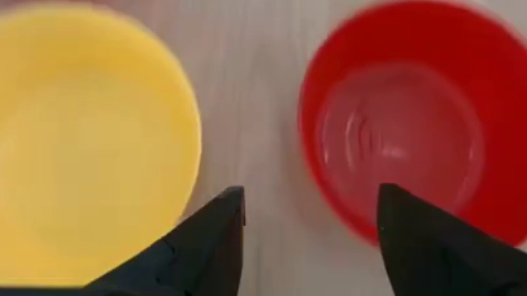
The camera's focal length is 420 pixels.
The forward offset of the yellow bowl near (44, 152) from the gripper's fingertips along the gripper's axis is 3.6 inches.
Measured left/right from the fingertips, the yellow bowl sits 4.7 inches left.
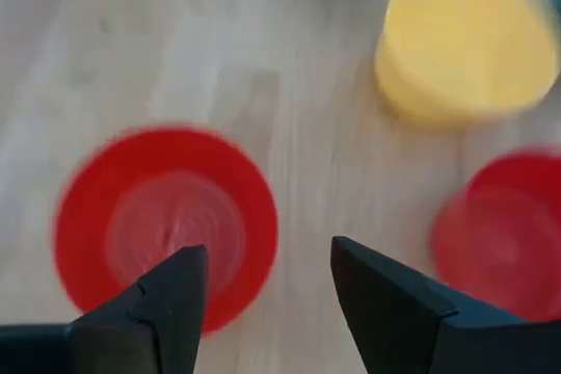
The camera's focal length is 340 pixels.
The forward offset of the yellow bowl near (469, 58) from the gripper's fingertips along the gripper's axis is 7.5 inches.
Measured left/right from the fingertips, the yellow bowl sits 6.9 inches right.
